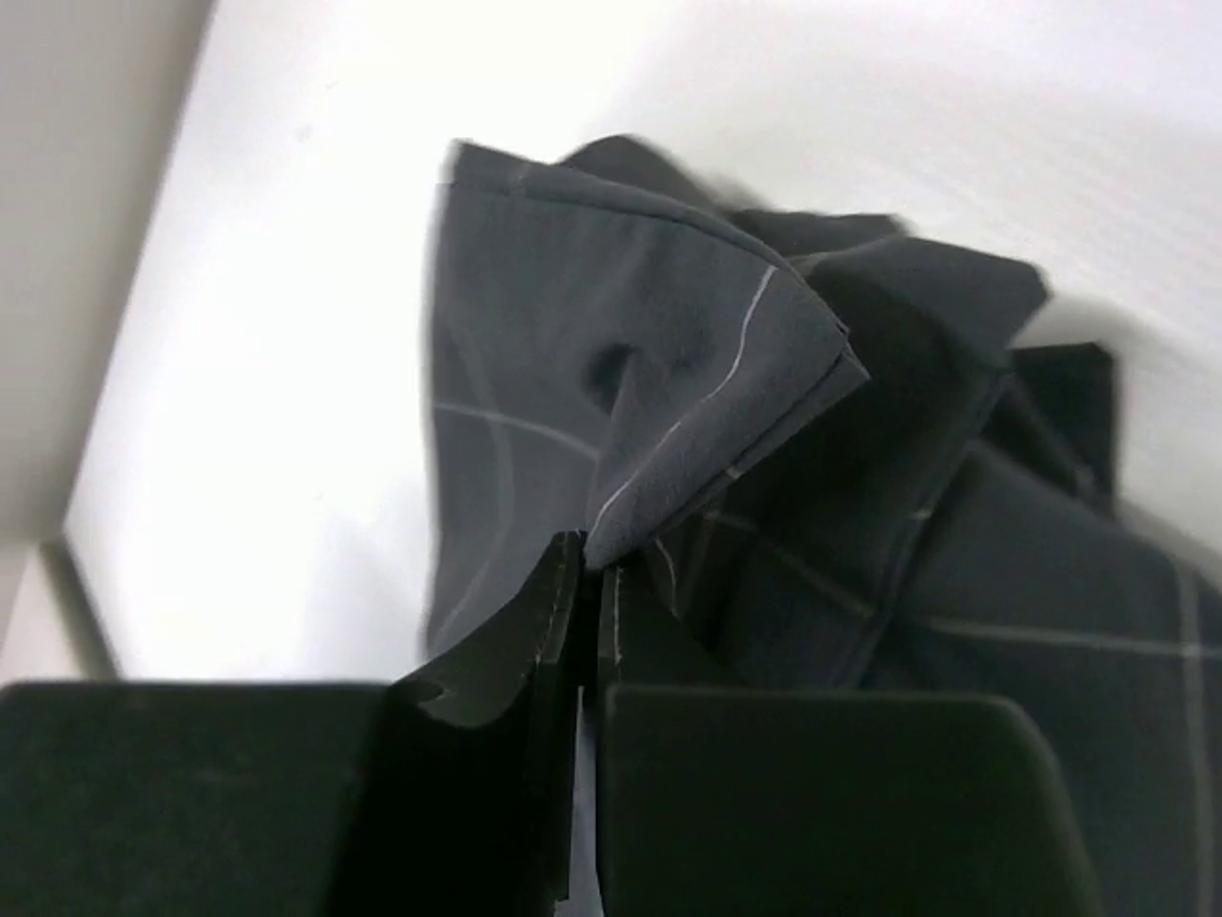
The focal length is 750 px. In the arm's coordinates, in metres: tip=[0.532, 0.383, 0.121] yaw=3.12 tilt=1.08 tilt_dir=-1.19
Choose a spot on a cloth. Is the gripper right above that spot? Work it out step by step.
Cloth: at (652, 386)
Going straight down, the gripper lands at: (729, 540)
Gap right in the image ≈ 0.007 m, ignoring height (the point only appears left of the landing spot because of the viewpoint)
Gap up in the image ≈ 0.033 m
Image right, in the arm's axes = (cos(yaw), sin(yaw)) = (cos(3.12), sin(3.12)) = (-1.000, 0.022)
Image up, in the arm's axes = (-sin(yaw), cos(yaw)) = (-0.022, -1.000)
Move = gap right × image right + gap up × image up = 0.007 × (-1.000, 0.022) + 0.033 × (-0.022, -1.000) = (-0.008, -0.033) m
Target = tip + move = (0.532, 0.383) + (-0.008, -0.033) = (0.524, 0.350) m
Length of the move = √((-0.008)² + (-0.033)²) = 0.034 m
Lined up (within 0.02 m)? 0.034 ≥ 0.02, so no
